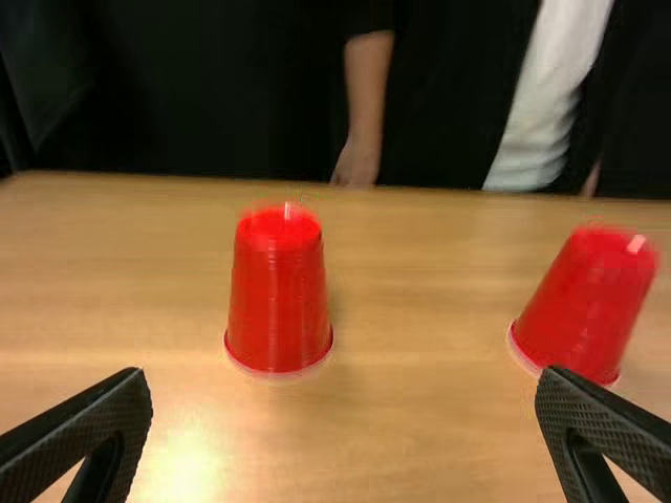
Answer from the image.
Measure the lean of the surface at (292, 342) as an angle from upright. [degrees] 9
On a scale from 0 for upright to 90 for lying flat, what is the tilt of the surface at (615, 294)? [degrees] 8
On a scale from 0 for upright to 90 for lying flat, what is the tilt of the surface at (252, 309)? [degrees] 7
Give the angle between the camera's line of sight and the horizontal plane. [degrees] 33
